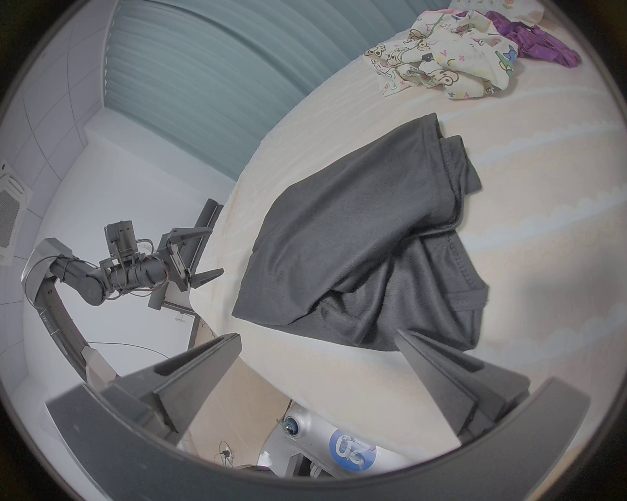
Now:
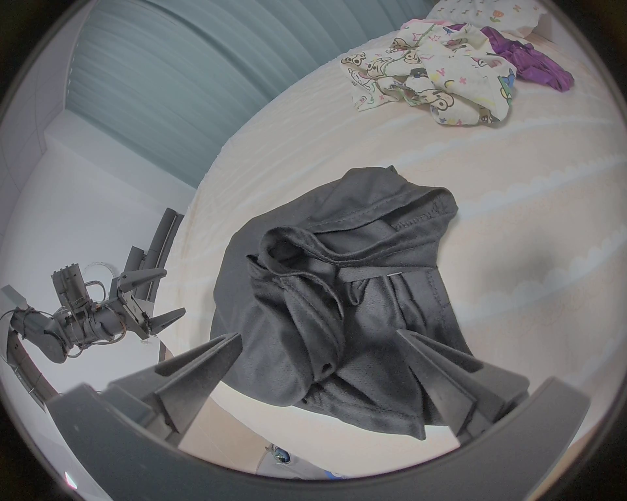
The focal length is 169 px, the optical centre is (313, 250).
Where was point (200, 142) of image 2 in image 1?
[240, 137]
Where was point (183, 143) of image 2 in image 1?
[224, 137]
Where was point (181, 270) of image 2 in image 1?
[221, 245]
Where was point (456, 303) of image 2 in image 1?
[461, 234]
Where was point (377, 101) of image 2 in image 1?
[398, 87]
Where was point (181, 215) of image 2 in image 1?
[222, 205]
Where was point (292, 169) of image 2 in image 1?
[325, 149]
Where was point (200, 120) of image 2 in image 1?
[240, 116]
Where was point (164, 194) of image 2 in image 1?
[206, 185]
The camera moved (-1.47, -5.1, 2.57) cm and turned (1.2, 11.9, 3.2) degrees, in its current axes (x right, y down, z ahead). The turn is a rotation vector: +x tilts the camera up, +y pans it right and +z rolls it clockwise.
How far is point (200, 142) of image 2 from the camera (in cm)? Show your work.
Same point in image 1: (240, 137)
Lens distortion: too large to triangulate
Depth by eye: about 143.3 cm
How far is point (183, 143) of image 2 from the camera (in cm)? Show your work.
Same point in image 1: (224, 137)
Lens distortion: too large to triangulate
Depth by eye: about 139.6 cm
